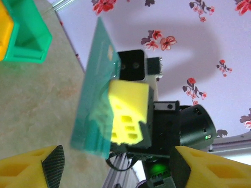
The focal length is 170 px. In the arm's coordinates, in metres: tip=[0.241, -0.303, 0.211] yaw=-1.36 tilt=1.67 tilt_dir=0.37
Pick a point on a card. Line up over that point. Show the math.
Card: at (94, 87)
Where the gripper would land: (94, 154)
Offset right in the image ≈ -0.031 m
Offset up in the image ≈ 0.018 m
Image right, in the arm's axes = (cos(yaw), sin(yaw)) = (cos(-1.36), sin(-1.36)) = (0.209, -0.978)
Image up, in the arm's axes = (-sin(yaw), cos(yaw)) = (0.978, 0.209)
Move = offset right * image right + offset up * image up = -0.031 * (0.209, -0.978) + 0.018 * (0.978, 0.209) = (0.011, 0.034) m
Target = tip + move = (0.241, -0.303) + (0.011, 0.034) = (0.252, -0.269) m
Length of the move = sqrt(0.011^2 + 0.034^2) = 0.036 m
Lined up before moving (within 0.02 m)? 0.036 >= 0.02, so no
